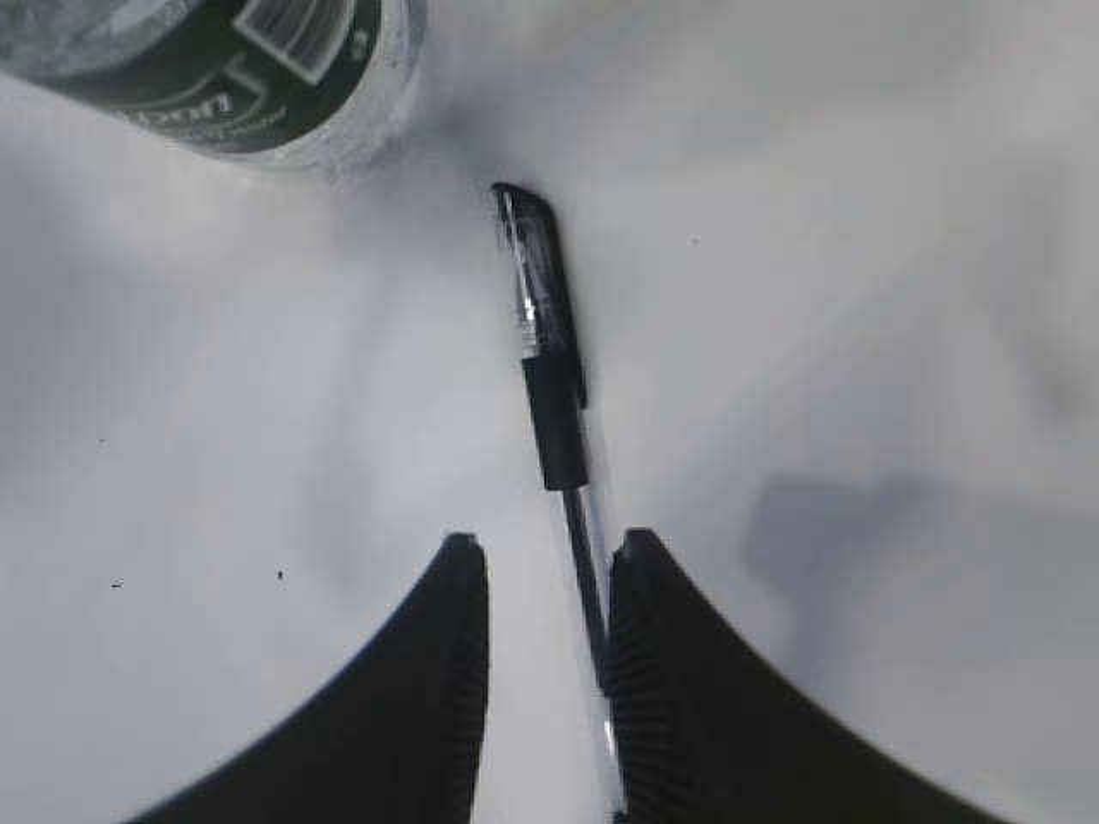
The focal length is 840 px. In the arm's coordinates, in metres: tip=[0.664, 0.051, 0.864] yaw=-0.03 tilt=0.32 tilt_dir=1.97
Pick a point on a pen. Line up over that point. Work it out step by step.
Pen: at (546, 369)
Spot straight below the gripper: (579, 456)
Gap right in the image ≈ -0.008 m
Gap up in the image ≈ 0.020 m
Image right, in the arm's axes = (cos(yaw), sin(yaw)) = (cos(-0.03), sin(-0.03)) = (1.000, -0.030)
Image up, in the arm's axes = (-sin(yaw), cos(yaw)) = (0.030, 1.000)
Move = gap right · image right + gap up · image up = -0.008 · (1.000, -0.030) + 0.020 · (0.030, 1.000) = (-0.007, 0.020) m
Target = tip + move = (0.664, 0.051) + (-0.007, 0.020) = (0.657, 0.071) m
Length of the move = √((-0.007)² + 0.020²) = 0.021 m
Lined up before the move (within 0.02 m)? 0.021 ≥ 0.02, so no
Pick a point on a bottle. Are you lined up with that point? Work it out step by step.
Bottle: at (224, 69)
Spot straight below the gripper: (579, 456)
Gap right in the image ≈ -0.051 m
Gap up in the image ≈ 0.072 m
Image right, in the arm's axes = (cos(yaw), sin(yaw)) = (cos(-0.03), sin(-0.03)) = (1.000, -0.030)
Image up, in the arm's axes = (-sin(yaw), cos(yaw)) = (0.030, 1.000)
Move = gap right · image right + gap up · image up = -0.051 · (1.000, -0.030) + 0.072 · (0.030, 1.000) = (-0.049, 0.074) m
Target = tip + move = (0.664, 0.051) + (-0.049, 0.074) = (0.615, 0.125) m
Length of the move = √((-0.049)² + 0.074²) = 0.089 m
Lined up (within 0.02 m)? 0.089 ≥ 0.02, so no
